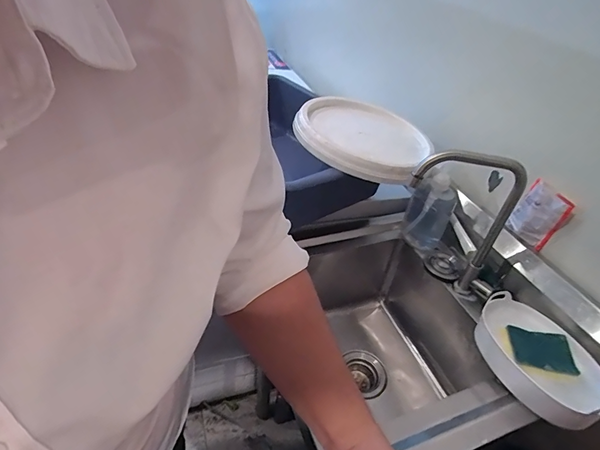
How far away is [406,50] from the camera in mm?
960

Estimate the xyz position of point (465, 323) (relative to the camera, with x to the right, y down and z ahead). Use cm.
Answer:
(32.7, 19.4, 74.1)

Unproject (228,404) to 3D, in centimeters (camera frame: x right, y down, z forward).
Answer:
(-24.8, 61.8, 129.7)

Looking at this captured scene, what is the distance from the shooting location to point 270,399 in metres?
1.261

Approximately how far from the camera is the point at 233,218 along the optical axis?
0.853ft

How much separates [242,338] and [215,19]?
0.286 meters

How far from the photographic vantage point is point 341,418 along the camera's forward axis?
0.342 m

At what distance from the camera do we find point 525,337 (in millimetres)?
620

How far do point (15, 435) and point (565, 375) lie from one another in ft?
2.248

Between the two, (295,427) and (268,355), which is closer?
(268,355)

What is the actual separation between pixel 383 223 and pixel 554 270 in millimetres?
359

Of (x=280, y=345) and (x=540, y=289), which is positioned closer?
(x=280, y=345)

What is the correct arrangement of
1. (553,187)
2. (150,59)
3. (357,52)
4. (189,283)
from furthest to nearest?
(357,52) > (553,187) > (189,283) > (150,59)

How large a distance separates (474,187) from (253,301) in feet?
2.083

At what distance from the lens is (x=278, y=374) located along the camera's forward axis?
1.220 feet

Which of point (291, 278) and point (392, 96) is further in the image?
point (392, 96)

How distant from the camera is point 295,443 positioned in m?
1.200

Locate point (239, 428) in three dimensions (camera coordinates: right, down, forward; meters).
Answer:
(-0.200, 0.675, 1.245)

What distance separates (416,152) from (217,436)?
1075 millimetres

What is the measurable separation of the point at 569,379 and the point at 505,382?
0.091 metres

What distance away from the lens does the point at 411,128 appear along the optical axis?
2.816 feet

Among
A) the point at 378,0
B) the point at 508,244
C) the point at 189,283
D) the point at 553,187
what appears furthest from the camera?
the point at 378,0

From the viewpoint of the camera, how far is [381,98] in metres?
1.117
